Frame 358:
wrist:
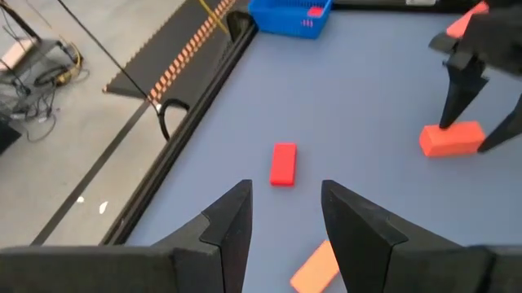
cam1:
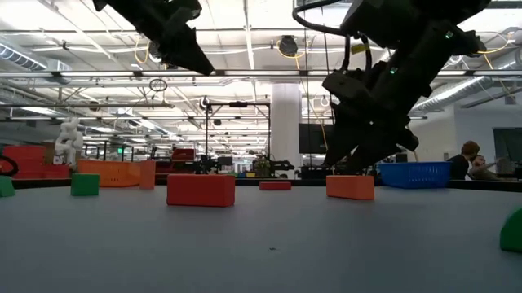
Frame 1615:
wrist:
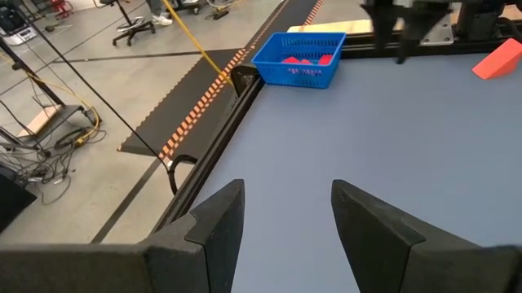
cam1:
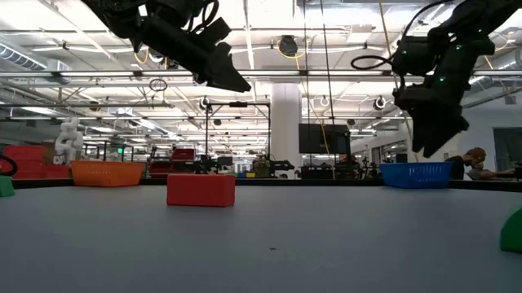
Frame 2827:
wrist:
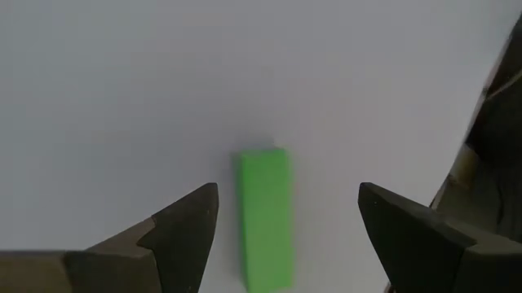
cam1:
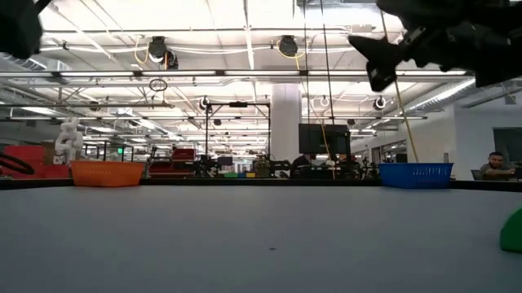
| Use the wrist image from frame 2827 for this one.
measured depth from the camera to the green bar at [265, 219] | 14.4 centimetres |
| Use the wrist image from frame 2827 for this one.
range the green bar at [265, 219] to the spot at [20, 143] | 11.6 centimetres |
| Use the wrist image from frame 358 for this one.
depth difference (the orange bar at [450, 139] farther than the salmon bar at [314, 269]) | 4.8 centimetres |
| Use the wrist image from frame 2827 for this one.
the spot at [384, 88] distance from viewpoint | 17.7 centimetres |
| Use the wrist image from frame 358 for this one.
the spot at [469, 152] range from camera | 33.1 centimetres |
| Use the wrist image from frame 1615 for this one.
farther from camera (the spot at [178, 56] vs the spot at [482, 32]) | the spot at [178, 56] |
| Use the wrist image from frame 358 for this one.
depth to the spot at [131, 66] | 208.8 centimetres |
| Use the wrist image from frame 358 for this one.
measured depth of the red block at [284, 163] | 35.5 centimetres |
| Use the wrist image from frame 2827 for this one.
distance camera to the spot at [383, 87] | 17.7 centimetres |
